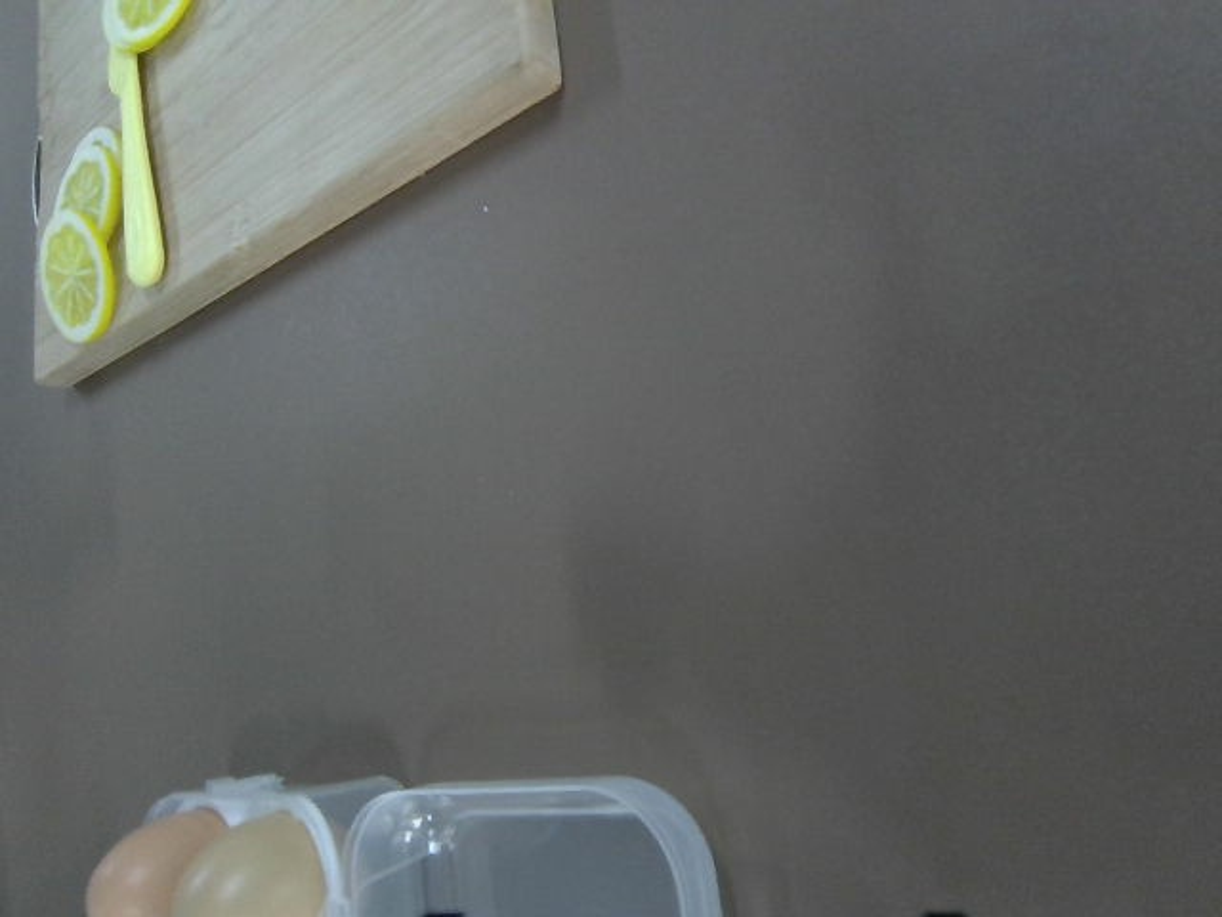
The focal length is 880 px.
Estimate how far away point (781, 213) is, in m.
0.211
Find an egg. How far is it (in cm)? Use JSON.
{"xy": [260, 870], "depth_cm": 23.1}
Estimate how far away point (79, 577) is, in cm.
42.0
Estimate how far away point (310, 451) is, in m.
0.317
